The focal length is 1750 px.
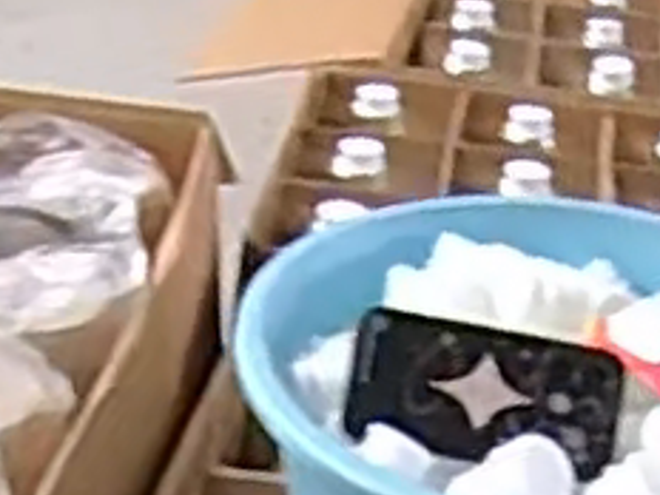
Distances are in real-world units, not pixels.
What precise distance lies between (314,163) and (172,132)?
9.19 inches

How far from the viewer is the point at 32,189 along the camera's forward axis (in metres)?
1.257

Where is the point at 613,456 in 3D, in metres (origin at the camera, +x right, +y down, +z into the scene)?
(0.152, 0.112, 0.930)

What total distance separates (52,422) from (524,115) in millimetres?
697

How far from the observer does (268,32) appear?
2.024 meters

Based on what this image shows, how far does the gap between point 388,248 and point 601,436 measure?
0.182 m

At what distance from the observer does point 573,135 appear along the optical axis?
163.5 centimetres

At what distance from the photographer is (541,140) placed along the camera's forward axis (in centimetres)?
157.1

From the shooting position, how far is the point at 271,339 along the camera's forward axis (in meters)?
0.953

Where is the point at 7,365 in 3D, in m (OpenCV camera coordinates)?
(-0.187, 0.069, 1.039)

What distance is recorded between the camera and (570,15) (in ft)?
6.283

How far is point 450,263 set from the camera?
1032 millimetres

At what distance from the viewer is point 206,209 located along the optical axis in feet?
4.453

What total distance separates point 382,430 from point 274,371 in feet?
0.231

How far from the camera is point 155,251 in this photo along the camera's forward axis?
1.209 m

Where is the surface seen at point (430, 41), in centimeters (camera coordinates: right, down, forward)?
(10.3, -20.9, 178.2)
